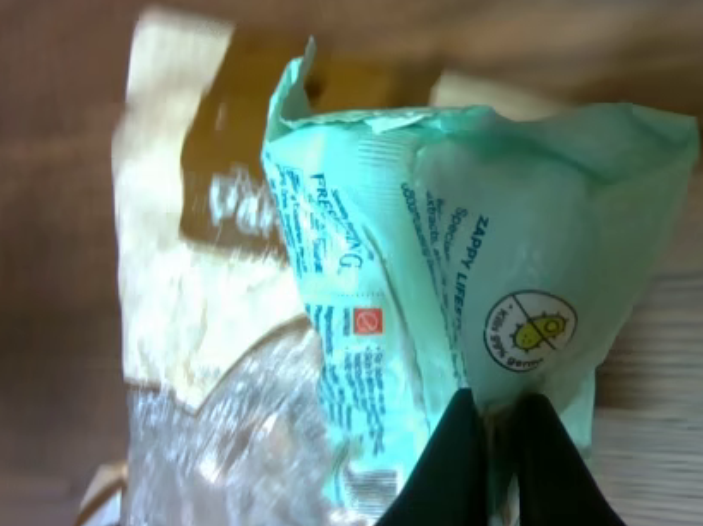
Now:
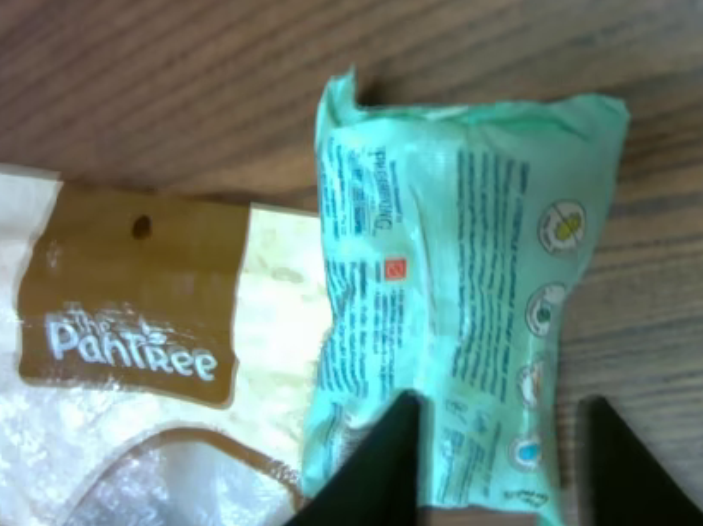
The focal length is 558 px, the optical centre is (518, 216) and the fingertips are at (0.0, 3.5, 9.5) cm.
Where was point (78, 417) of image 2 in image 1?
[232, 287]
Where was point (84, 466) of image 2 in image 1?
[234, 339]
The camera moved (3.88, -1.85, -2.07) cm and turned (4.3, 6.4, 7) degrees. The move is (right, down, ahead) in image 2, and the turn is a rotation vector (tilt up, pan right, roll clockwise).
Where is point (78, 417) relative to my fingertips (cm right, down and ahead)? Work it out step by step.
Same point in image 1: (232, 287)
Lens distortion: small
Without the rotation = (232, 287) rotated by (-4.3, -6.4, -7) degrees = (158, 378)
Disparity in x = 158 - 78 = 80 px
Pixels from centre = 158 - 518 = -360 px
Depth = (focal length × move right - pixels from centre × move ahead) / disparity = (558 × 3.88 - (-360) × (-2.07)) / 80 = (2165.04 - 745.2) / 80 = 1419.84 / 80 = 17.7 cm
Right of the camera ≈ -14.1 cm
Down from the camera ≈ 6.5 cm
From the fingertips = (right, down, depth) - fingertips = (-14.1, 6.5, 17.7) - (0.0, 3.5, 9.5) = (-14.1, 3.0, 8.2) cm
If I closed now, would that point be between the fingertips? no
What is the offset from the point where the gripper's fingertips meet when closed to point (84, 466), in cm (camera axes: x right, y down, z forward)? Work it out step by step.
Same point in image 1: (234, 339)
Lens distortion: small
Without the rotation = (234, 339) rotated by (-4.3, -6.4, -7) degrees = (165, 435)
Disparity in x = 165 - 84 = 81 px
Pixels from centre = 165 - 518 = -353 px
Depth = (focal length × move right - pixels from centre × move ahead) / disparity = (558 × 3.88 - (-353) × (-2.07)) / 81 = (2165.04 - 730.71) / 81 = 1434.33 / 81 = 17.7 cm
Right of the camera ≈ -13.9 cm
Down from the camera ≈ 8.1 cm
From the fingertips = (right, down, depth) - fingertips = (-13.9, 8.1, 17.7) - (0.0, 3.5, 9.5) = (-13.9, 4.6, 8.2) cm
If I closed now, would that point be between the fingertips? no
